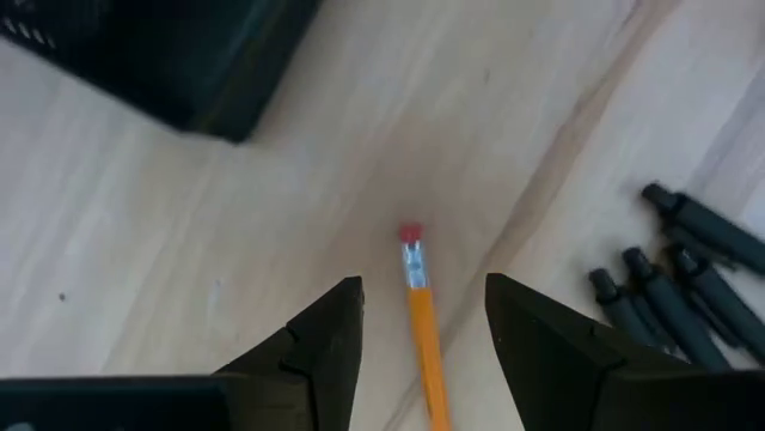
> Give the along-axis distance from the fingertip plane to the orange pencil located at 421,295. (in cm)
1.4
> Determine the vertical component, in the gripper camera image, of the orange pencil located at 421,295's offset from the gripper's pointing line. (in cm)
down: 1.1
